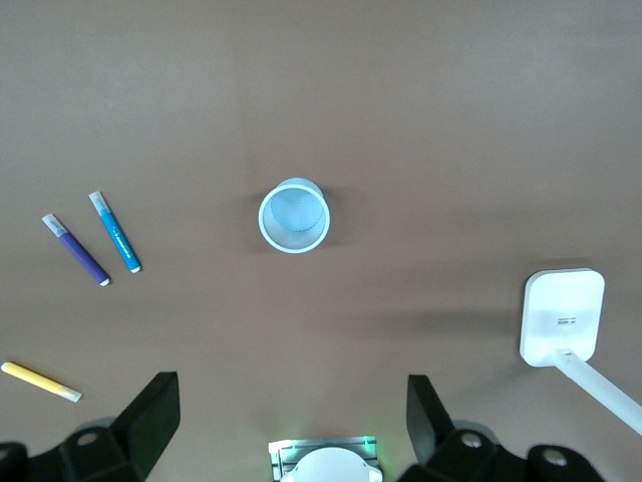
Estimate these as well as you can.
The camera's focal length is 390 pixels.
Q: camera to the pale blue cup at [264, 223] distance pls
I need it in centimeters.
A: 51 centimeters
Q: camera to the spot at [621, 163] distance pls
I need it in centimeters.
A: 57 centimeters
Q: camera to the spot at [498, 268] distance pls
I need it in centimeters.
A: 62 centimeters
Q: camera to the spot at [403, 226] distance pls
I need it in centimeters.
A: 60 centimeters
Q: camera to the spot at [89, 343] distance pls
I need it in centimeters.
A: 65 centimeters
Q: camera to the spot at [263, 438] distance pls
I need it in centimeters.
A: 70 centimeters
